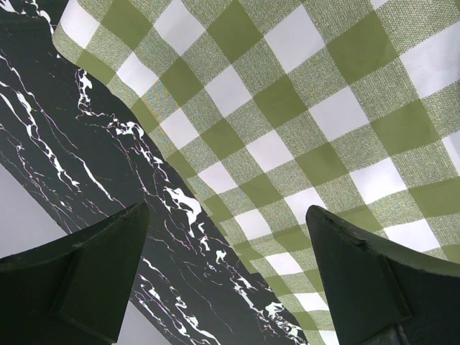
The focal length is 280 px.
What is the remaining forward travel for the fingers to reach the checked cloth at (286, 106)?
I'd say 5.9 centimeters.
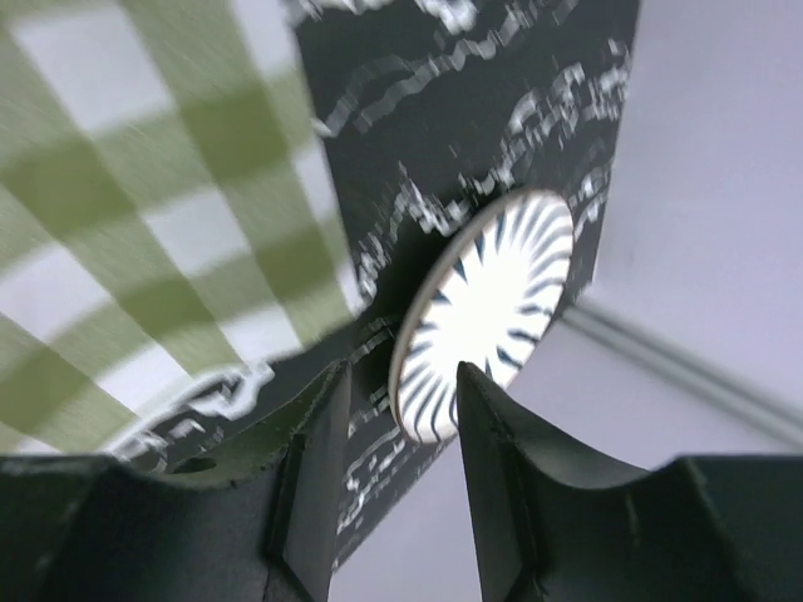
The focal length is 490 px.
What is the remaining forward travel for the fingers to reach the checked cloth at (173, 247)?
I'd say 3.6 centimeters.
